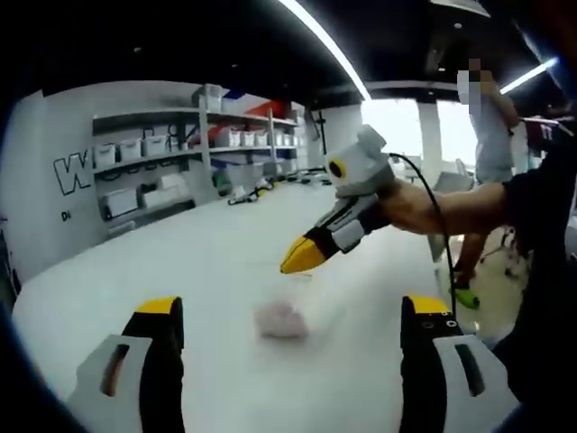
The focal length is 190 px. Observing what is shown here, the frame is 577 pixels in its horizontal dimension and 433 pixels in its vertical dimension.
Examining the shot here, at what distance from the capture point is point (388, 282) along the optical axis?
0.294m

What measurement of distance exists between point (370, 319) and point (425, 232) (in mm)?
144

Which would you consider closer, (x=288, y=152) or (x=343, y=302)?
(x=343, y=302)

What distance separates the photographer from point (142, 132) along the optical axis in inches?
75.06

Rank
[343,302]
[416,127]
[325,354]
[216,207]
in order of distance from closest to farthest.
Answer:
[325,354] < [343,302] < [216,207] < [416,127]

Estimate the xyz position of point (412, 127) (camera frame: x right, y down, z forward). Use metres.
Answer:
(3.093, -2.315, 3.814)

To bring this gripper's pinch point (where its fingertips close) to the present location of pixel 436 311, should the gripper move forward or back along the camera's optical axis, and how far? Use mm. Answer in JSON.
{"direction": "back", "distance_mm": 53}

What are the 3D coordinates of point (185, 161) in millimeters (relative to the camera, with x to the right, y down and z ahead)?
(-1698, -888, 2577)

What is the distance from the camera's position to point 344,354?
17.7 centimetres

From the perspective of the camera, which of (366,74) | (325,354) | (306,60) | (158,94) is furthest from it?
(366,74)

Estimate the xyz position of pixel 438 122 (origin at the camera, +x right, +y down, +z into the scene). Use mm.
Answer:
(3778, -2461, 3383)

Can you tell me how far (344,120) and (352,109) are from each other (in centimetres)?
40.4

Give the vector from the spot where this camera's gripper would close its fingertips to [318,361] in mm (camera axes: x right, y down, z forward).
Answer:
(33, 117, 50)

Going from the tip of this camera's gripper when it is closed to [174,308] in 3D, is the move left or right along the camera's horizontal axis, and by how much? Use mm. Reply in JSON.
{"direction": "left", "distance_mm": 61}

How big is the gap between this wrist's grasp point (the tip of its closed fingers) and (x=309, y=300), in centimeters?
18.2

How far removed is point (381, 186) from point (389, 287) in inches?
7.20

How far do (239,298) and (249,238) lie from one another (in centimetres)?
27.4

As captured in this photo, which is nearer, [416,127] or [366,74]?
[366,74]

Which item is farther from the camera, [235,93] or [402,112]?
[402,112]

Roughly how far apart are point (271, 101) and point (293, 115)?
61.6 centimetres

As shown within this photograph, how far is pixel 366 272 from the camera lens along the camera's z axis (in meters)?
0.335

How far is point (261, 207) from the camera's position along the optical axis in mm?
918

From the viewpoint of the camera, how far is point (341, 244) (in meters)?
0.197

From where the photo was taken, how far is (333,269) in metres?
0.364

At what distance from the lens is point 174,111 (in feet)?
5.711

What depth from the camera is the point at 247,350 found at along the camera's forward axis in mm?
195

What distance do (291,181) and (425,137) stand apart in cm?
427.5
